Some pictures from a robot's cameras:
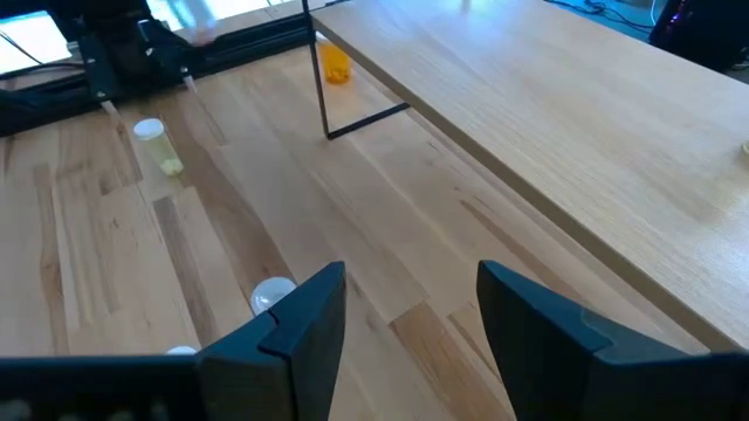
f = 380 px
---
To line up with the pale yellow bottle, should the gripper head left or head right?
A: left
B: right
A
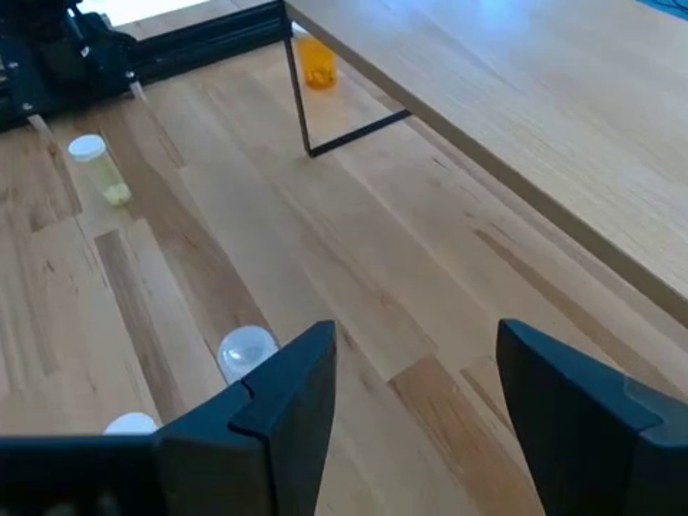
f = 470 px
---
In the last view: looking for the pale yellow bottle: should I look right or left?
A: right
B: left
B
